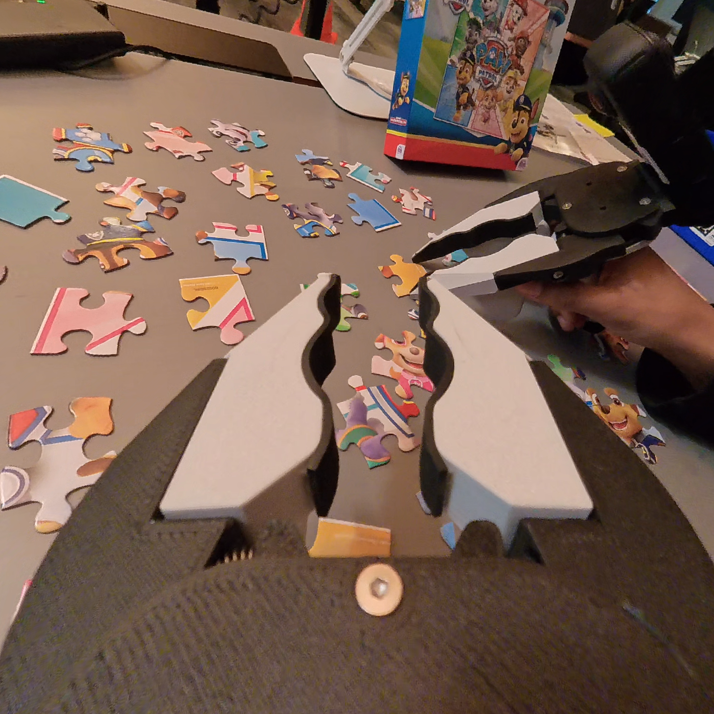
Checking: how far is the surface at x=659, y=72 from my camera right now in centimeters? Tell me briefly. In this image, the depth of the surface at x=659, y=72 is roughly 15.6 cm.
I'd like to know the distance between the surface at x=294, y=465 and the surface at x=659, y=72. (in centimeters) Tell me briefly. A string stretched from the surface at x=294, y=465 to the surface at x=659, y=72 would measure 22.4 cm.
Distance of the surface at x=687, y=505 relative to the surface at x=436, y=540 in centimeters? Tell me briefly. Straight-line distance, the surface at x=436, y=540 to the surface at x=687, y=505: 17.8 cm.
